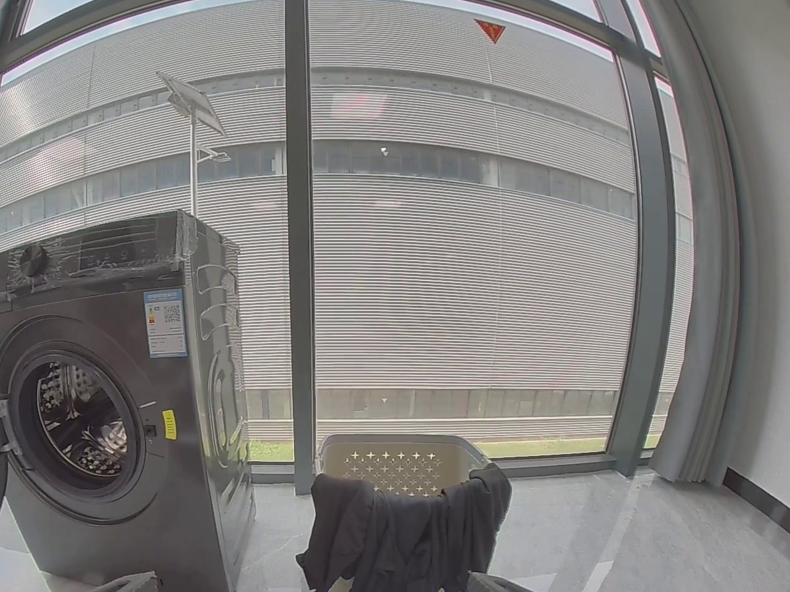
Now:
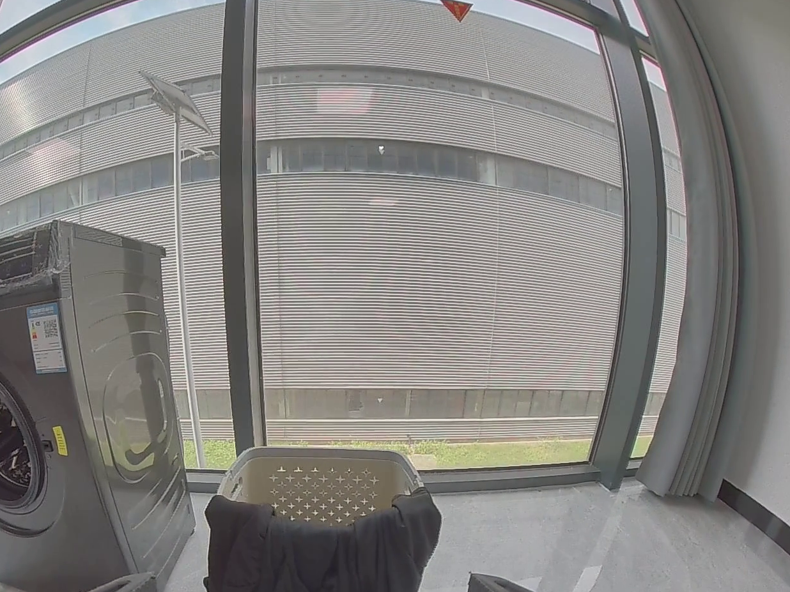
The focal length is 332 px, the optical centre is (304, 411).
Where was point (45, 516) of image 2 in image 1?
[133, 504]
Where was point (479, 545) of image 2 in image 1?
[519, 524]
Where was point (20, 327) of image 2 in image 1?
[134, 311]
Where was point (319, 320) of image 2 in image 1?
[370, 318]
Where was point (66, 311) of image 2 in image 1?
[188, 297]
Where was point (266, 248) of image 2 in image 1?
[321, 250]
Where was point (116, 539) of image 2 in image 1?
[214, 522]
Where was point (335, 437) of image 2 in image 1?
[381, 429]
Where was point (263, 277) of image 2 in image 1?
[318, 277]
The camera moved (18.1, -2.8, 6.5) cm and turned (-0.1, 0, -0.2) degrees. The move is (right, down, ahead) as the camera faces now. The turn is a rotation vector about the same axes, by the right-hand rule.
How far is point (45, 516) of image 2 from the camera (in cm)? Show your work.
Same point in image 1: (133, 504)
Lens distortion: too large to triangulate
Depth by eye: about 55.6 cm
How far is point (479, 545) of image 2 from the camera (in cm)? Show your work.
Same point in image 1: (519, 524)
Lens distortion: too large to triangulate
Depth by eye: about 88.2 cm
